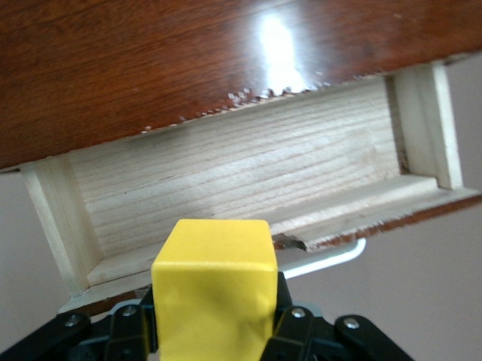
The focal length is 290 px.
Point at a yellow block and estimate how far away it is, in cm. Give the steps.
Location: (215, 267)
Edges: (153, 290), (276, 290)
Apparent size = 276 - 153 = 123 px
Physical size ~ 5.1 cm
Distance from the camera = focal length * physical size / apparent size = 290 * 5.1 / 123 = 12.0 cm
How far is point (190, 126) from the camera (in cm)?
26.5
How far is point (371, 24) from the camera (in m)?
0.179
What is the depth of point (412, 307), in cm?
43.2
